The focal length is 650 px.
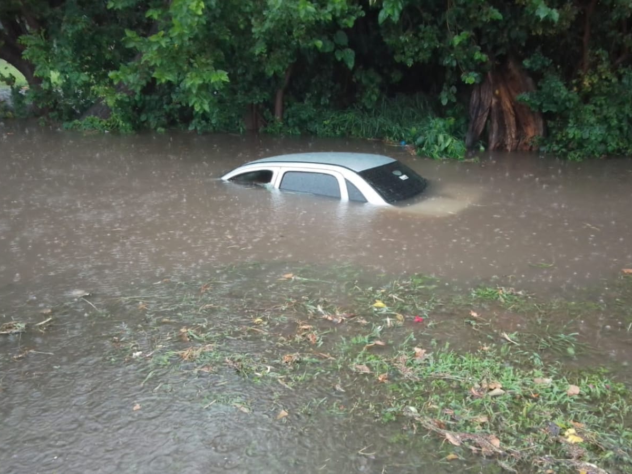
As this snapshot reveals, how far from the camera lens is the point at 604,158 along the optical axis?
13.9m

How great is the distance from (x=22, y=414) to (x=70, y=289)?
101 inches

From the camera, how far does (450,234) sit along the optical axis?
864 cm

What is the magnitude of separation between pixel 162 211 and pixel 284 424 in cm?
603

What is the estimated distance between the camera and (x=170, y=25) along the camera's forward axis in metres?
13.8

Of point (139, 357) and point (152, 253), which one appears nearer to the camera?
point (139, 357)

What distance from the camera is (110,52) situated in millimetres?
18029

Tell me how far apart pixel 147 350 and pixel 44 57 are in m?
14.1

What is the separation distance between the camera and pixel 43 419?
15.2ft

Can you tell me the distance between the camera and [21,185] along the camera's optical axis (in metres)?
11.5

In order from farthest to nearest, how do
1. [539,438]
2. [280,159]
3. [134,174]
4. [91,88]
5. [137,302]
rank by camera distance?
1. [91,88]
2. [134,174]
3. [280,159]
4. [137,302]
5. [539,438]

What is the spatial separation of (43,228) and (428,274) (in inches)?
212

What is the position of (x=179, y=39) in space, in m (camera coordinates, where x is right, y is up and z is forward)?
(-2.68, 3.89, 12.86)

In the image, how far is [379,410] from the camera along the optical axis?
469 centimetres

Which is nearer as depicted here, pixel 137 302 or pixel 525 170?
pixel 137 302

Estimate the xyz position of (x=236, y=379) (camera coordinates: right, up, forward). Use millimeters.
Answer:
(-626, -1136, 5181)

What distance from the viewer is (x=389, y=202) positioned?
9.28m

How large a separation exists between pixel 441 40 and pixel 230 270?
32.6ft

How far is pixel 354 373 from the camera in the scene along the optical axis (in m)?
5.26

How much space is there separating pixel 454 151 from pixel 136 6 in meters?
9.71

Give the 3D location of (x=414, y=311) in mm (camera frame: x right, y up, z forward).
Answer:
(983, -740, 6405)

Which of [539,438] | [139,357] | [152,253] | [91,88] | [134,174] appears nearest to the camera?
[539,438]

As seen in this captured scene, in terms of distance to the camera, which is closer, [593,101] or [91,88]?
[593,101]
